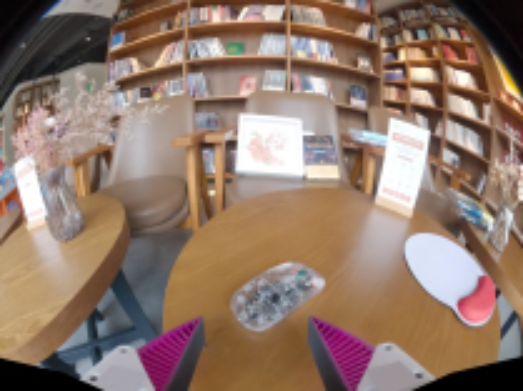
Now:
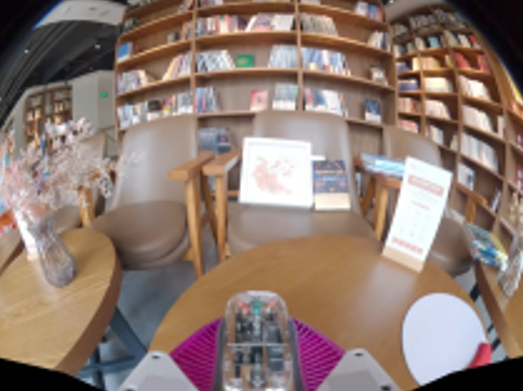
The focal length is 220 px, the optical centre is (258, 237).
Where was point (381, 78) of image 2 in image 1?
[367, 66]
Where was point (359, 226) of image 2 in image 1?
[349, 189]
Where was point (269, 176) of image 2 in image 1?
[262, 149]
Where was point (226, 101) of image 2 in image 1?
[216, 87]
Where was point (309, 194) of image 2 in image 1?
[300, 165]
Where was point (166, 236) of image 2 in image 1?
[167, 202]
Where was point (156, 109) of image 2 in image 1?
[147, 95]
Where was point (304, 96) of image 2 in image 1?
[292, 82]
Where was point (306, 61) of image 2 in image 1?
[295, 49]
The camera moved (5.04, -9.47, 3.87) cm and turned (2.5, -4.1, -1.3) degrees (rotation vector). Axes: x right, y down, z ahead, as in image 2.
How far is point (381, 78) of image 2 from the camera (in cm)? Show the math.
Same point in image 1: (367, 66)
Lens distortion: too large to triangulate
Depth by eye ≈ 130.8 cm
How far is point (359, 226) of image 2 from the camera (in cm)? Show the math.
Same point in image 1: (349, 189)
Lens distortion: too large to triangulate
Depth by eye ≈ 74.0 cm
